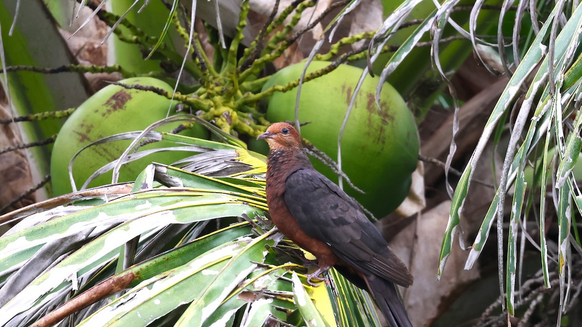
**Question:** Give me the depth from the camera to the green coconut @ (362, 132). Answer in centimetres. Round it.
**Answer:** 103 cm.

